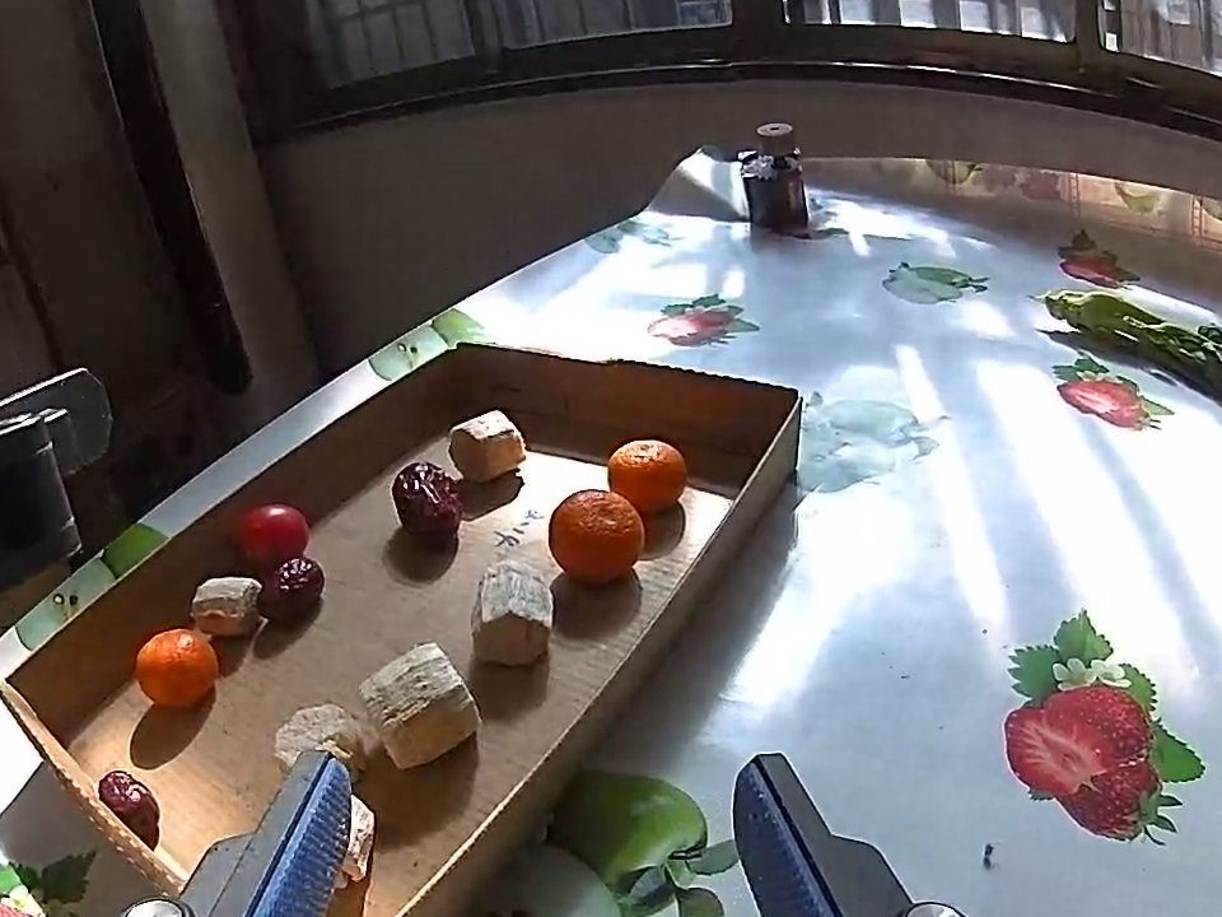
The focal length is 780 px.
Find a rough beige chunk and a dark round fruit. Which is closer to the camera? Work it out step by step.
Rough beige chunk: pixel (419, 702), depth ≈ 22.5 cm
Dark round fruit: pixel (425, 494), depth ≈ 32.4 cm
Comparison: 22.5 < 32.4
Answer: rough beige chunk
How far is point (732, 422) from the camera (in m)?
0.345
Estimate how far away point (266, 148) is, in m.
1.814
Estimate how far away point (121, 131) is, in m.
1.516
